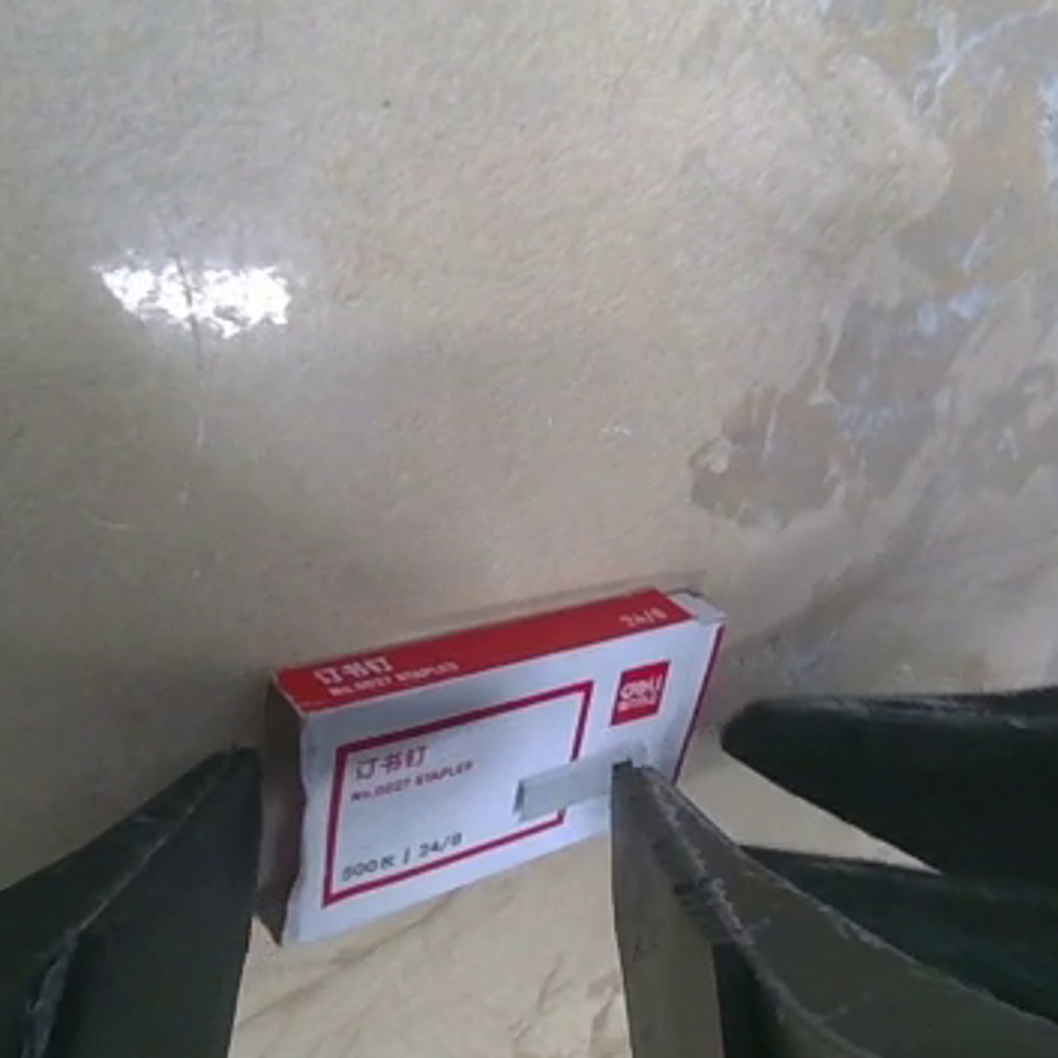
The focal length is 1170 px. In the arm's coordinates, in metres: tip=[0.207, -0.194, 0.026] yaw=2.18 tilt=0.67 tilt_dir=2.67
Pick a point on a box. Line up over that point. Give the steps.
Box: pixel (436, 762)
Going straight down, the gripper lands at: (403, 753)
Error right in the image ≈ 0.005 m
Error up in the image ≈ -0.005 m
Image right, in the arm's axes = (cos(yaw), sin(yaw)) = (cos(2.18), sin(2.18)) = (-0.572, 0.820)
Image up, in the arm's axes = (-sin(yaw), cos(yaw)) = (-0.820, -0.572)
Move = error right * image right + error up * image up = 0.005 * (-0.572, 0.820) + (-0.005) * (-0.820, -0.572) = (0.001, 0.007) m
New position = tip + move = (0.207, -0.194) + (0.001, 0.007) = (0.208, -0.187) m
Length of the move = sqrt(0.001^2 + 0.007^2) = 0.007 m
Lined up already (within 0.02 m)? 0.007 < 0.02, so yes
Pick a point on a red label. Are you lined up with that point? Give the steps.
Red label: pixel (642, 687)
Going straight down, the gripper lands at: (403, 753)
Error right in the image ≈ 0.042 m
Error up in the image ≈ -0.008 m, ignoring height (the point only appears above the landing spot because of the viewpoint)
Image right, in the arm's axes = (cos(yaw), sin(yaw)) = (cos(2.18), sin(2.18)) = (-0.572, 0.820)
Image up, in the arm's axes = (-sin(yaw), cos(yaw)) = (-0.820, -0.572)
Move = error right * image right + error up * image up = 0.042 * (-0.572, 0.820) + (-0.008) * (-0.820, -0.572) = (-0.017, 0.039) m
New position = tip + move = (0.207, -0.194) + (-0.017, 0.039) = (0.190, -0.155) m
Length of the move = sqrt((-0.017)^2 + 0.039^2) = 0.043 m
Lined up (within 0.02 m)? 0.043 >= 0.02, so no
